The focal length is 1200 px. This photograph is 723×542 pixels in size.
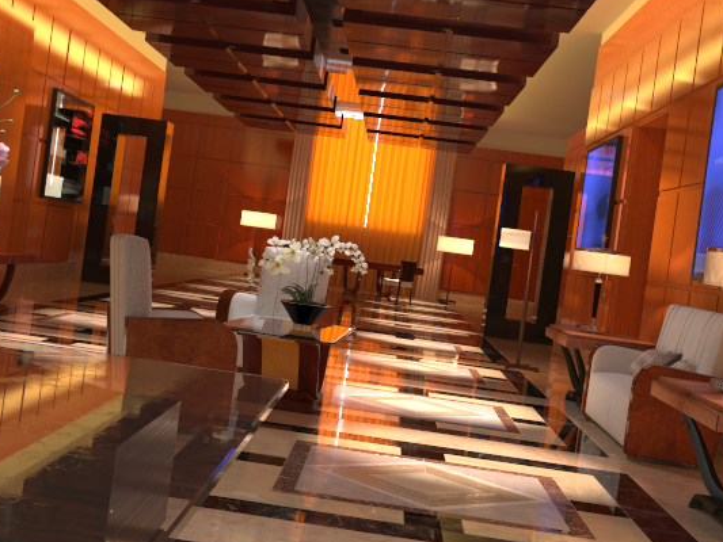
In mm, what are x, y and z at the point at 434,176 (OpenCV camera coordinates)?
(1731, -2246, 28719)

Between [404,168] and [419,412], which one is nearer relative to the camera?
[419,412]

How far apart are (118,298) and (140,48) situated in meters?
15.0

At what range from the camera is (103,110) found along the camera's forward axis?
1815 centimetres

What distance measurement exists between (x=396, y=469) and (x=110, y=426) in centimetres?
422

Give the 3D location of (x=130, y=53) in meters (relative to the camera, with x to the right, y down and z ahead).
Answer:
(-3.79, -3.58, 19.50)

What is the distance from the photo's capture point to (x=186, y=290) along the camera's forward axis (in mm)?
18673

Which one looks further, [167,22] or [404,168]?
[404,168]

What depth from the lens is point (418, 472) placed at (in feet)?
19.5

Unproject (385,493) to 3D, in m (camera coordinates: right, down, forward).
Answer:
(0.10, 0.98, 5.31)

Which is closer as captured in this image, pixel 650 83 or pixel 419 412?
pixel 419 412

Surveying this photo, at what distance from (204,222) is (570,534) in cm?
2453

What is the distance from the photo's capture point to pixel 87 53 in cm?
1680

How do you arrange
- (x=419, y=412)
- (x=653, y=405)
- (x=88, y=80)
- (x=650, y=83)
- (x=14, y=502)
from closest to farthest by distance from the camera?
(x=14, y=502) < (x=653, y=405) < (x=419, y=412) < (x=650, y=83) < (x=88, y=80)

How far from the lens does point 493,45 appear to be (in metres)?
12.4

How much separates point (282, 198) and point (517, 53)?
16.6m

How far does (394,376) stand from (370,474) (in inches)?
180

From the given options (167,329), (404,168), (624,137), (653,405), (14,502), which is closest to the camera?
(14,502)

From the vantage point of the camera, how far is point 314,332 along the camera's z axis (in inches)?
293

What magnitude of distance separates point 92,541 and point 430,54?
12.6m

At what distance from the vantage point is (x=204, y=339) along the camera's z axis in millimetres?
5885

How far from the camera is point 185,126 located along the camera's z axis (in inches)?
1141

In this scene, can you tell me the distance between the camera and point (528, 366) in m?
12.6
